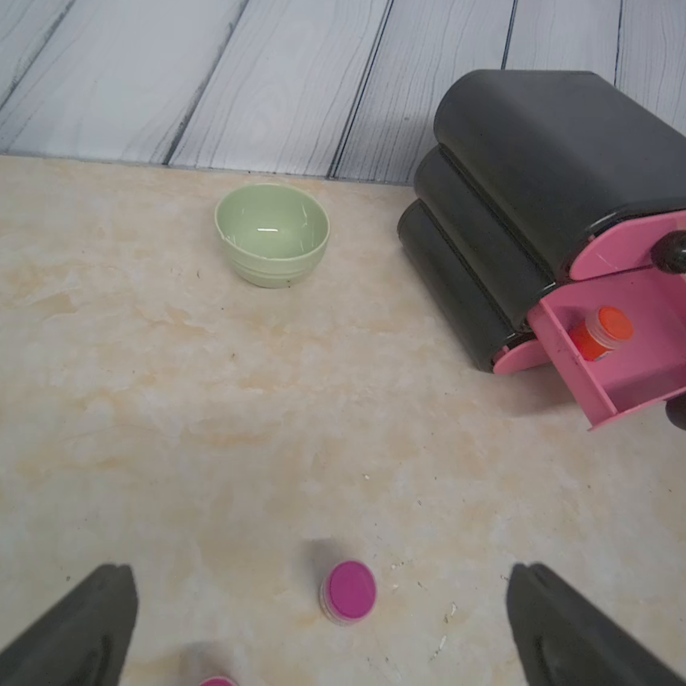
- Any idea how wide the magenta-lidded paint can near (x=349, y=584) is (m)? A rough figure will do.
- Close to 0.03 m.
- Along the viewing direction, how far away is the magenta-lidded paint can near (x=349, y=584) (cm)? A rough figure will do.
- Estimated at 25 cm.
